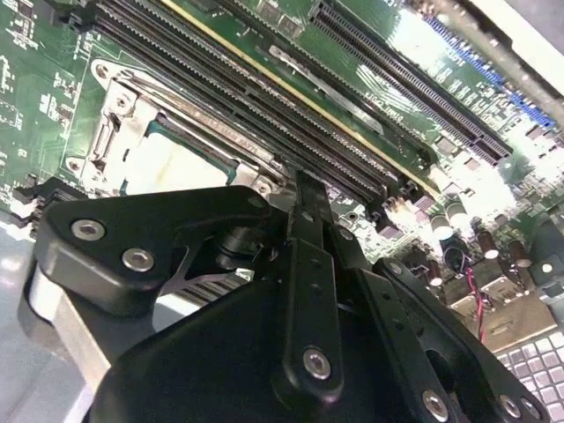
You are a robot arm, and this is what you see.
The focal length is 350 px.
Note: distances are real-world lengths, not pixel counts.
As the crow flies, the point at <379, 24> to the point at <170, 130> is 9.1 cm.
The range from the camera to the point at <170, 130> is 14.9 cm.
Measured from the camera, the farther of the point at <486, 303> and the point at <319, 233> is the point at <486, 303>.
The distance from the point at <319, 233> to the point at <276, 78> is 6.2 cm.
The distance between the lens and the point at <276, 78> is 13.3 cm.
